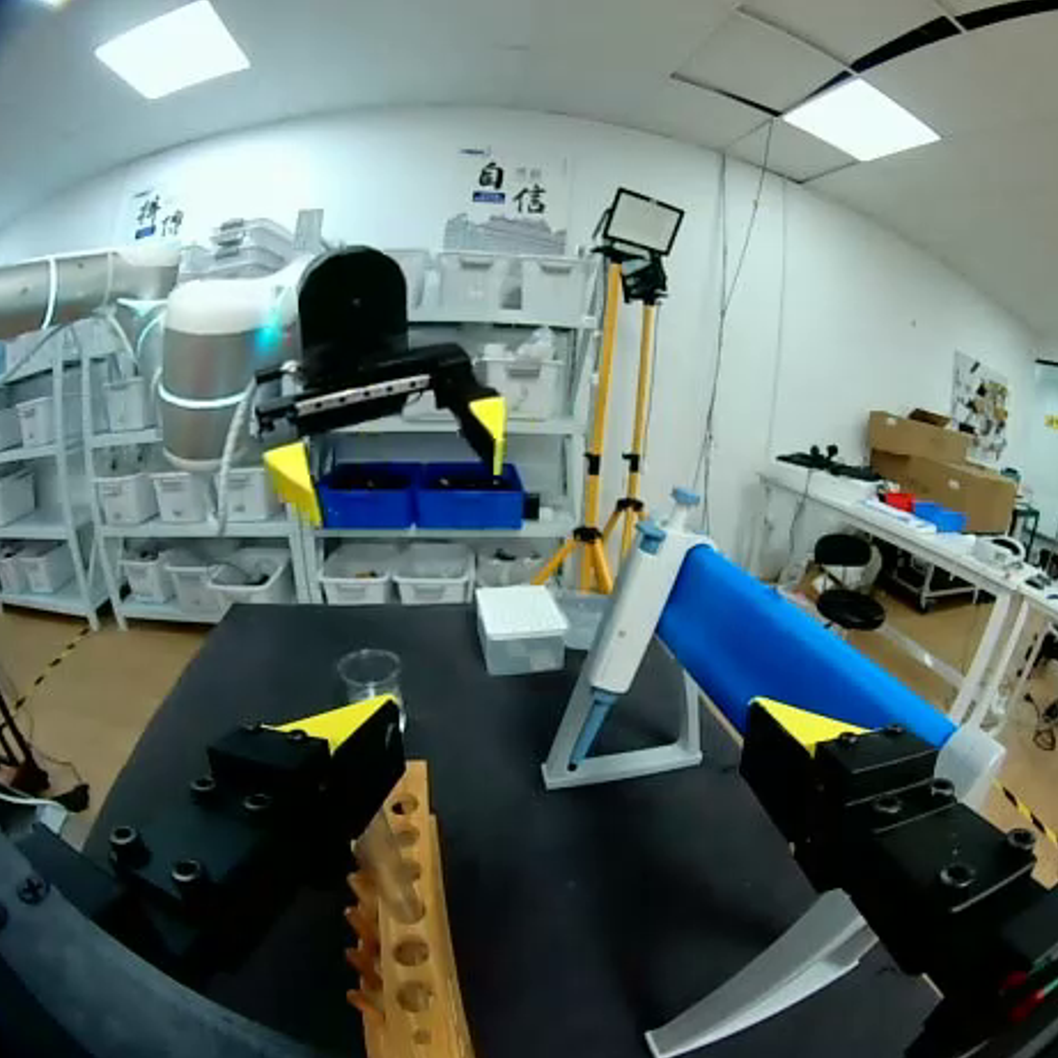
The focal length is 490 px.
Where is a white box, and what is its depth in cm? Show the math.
Location: (517, 618)
Endpoints: (478, 633), (565, 626)
Apparent size = √((565 − 478)² + (633 − 626)²) = 87 px
True size ≈ 10.9 cm
Depth = focal length × true size / apparent size = 490 × 10.9 / 87 = 61.4 cm
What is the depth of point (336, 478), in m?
1.95
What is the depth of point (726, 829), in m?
0.37
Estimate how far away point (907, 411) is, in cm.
294.9
